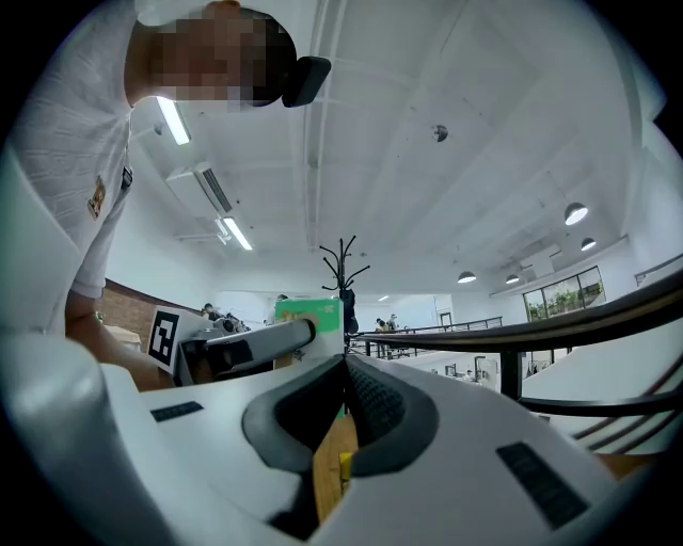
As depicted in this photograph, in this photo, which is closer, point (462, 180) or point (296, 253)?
point (462, 180)

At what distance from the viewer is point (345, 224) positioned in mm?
4667

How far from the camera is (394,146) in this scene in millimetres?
2472

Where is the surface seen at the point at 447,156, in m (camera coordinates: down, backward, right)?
(-2.419, -2.493, 2.159)

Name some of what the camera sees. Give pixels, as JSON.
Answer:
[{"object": "package", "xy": [308, 312]}]

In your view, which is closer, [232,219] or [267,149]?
[267,149]

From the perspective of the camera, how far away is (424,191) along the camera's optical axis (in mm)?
3421

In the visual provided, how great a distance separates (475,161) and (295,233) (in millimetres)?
5007

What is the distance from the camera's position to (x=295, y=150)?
2.292 metres

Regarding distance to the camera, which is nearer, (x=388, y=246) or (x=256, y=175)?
(x=256, y=175)

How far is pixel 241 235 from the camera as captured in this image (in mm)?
3507

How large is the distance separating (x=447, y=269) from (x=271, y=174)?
7127 mm

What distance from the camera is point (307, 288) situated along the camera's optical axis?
5459mm

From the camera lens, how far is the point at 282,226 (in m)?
4.371

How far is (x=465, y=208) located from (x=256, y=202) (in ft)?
18.236

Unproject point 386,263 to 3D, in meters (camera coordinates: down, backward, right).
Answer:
(-0.391, -5.906, 1.686)

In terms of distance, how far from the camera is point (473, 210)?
3683 mm

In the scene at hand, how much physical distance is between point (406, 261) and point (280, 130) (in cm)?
564.7
